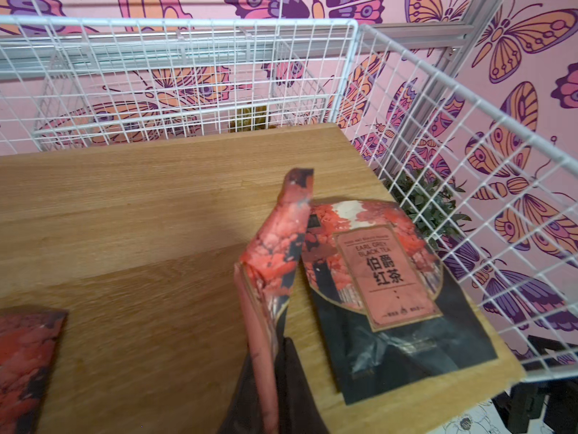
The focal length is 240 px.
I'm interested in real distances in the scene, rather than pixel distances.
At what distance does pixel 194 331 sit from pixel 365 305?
78 millimetres

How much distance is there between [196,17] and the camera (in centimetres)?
32.4

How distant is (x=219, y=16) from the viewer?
1.094 ft

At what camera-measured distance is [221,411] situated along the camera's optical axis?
0.287ft

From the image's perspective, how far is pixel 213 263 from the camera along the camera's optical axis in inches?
4.77

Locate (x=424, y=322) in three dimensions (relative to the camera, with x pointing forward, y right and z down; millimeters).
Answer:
(118, 62, 46)

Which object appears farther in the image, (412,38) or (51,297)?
(412,38)

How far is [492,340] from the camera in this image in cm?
12.2

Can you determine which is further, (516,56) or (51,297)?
(516,56)

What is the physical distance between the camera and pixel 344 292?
0.119 meters

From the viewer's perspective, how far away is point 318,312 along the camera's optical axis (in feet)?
0.372

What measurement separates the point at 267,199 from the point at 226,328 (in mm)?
75

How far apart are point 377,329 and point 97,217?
0.502 ft

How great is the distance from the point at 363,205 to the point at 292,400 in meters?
0.115

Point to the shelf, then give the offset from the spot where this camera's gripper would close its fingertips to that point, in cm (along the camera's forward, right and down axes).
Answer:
(125, 211), offset (3.7, -8.7, -5.2)

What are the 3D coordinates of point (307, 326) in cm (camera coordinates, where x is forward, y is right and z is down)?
(11.2, 0.8, 4.6)

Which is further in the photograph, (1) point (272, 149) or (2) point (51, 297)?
(1) point (272, 149)

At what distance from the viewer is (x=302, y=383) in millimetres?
72
